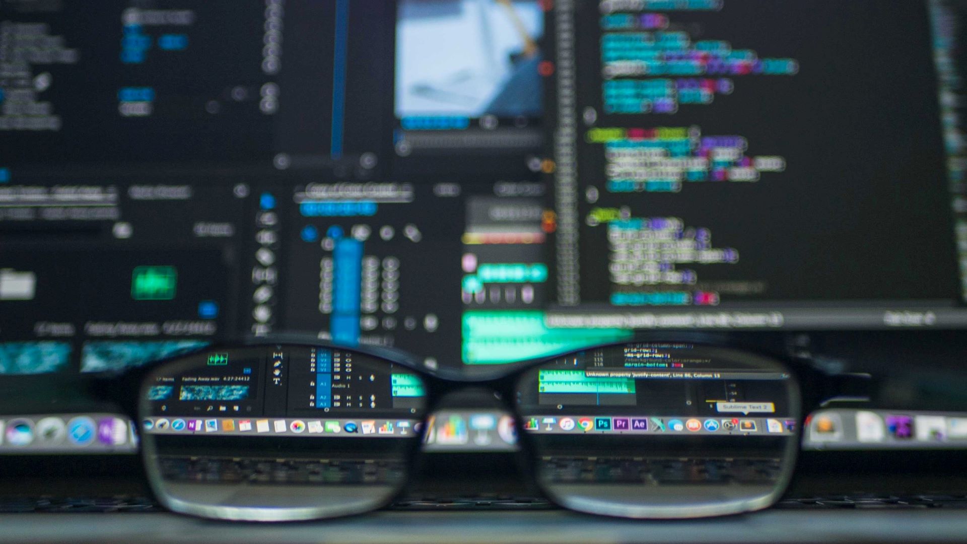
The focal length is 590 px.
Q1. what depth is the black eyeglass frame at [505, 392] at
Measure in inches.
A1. I'd estimate 4.5 inches.

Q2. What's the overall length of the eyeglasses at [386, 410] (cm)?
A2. Around 14.0 centimetres, longest side.

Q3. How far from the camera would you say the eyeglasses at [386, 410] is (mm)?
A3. That's 113 millimetres.

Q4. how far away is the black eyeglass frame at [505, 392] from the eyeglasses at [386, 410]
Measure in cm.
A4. ~2.3 centimetres

